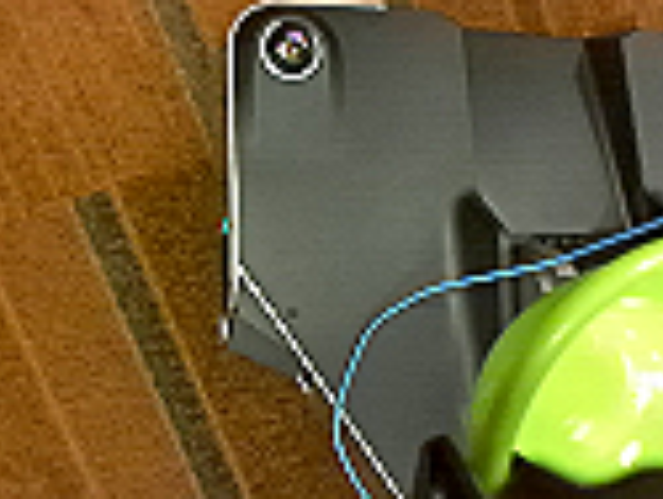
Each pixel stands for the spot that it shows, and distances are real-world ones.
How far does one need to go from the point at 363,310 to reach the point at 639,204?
0.334 meters

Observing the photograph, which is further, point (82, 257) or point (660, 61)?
point (82, 257)

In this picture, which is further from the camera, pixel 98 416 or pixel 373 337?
pixel 98 416

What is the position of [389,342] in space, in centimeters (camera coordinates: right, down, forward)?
(4.9, 7.7, 39.8)

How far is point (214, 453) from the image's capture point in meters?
0.704

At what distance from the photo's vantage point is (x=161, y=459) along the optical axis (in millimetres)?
697

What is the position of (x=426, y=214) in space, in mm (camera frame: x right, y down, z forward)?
(86, -31, 428)

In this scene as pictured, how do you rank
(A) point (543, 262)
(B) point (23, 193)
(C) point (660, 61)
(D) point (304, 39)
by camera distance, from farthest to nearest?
(B) point (23, 193) > (C) point (660, 61) > (D) point (304, 39) > (A) point (543, 262)

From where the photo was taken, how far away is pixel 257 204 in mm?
412

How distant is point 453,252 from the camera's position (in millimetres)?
420

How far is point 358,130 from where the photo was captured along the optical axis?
442 mm

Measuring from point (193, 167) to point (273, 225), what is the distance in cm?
33.8

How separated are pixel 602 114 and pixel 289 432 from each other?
0.592 m

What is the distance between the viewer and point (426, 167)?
44.1 centimetres

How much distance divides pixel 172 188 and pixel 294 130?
32.7 cm

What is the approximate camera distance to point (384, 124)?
0.446m

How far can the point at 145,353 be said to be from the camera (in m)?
0.693

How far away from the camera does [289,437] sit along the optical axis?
71.6cm

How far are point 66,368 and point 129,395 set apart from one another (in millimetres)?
89

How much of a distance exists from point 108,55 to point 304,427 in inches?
23.24

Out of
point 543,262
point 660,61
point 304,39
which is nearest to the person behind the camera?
point 543,262

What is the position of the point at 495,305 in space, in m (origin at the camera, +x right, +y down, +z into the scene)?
(0.141, 0.048, 0.401)

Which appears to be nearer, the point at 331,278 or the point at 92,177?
the point at 331,278
